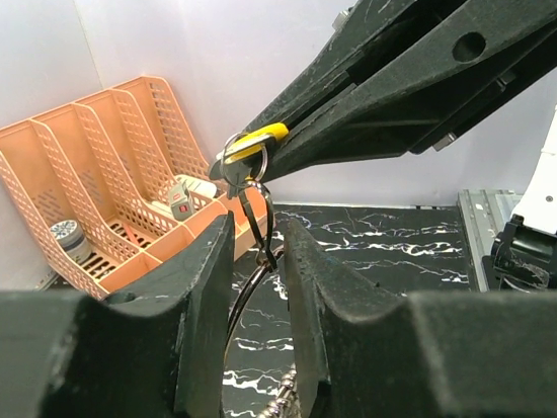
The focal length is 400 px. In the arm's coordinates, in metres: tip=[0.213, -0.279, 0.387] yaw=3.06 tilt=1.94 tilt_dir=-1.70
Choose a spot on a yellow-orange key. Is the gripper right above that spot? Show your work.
Yellow-orange key: at (260, 140)
Where the gripper would land: (257, 228)
Gap right in the image ≈ 0.007 m
Gap up in the image ≈ 0.001 m
Image right, in the arm's axes = (cos(yaw), sin(yaw)) = (cos(3.06), sin(3.06)) = (-0.997, 0.082)
Image up, in the arm's axes = (-sin(yaw), cos(yaw)) = (-0.082, -0.997)
Move = gap right * image right + gap up * image up = 0.007 * (-0.997, 0.082) + 0.001 * (-0.082, -0.997) = (-0.007, 0.000) m
Goal = tip + move = (0.213, -0.279) + (-0.007, 0.000) = (0.206, -0.279) m
Distance to move = sqrt((-0.007)^2 + 0.000^2) = 0.007 m
Lined up (within 0.02 m)? 0.007 < 0.02, so yes
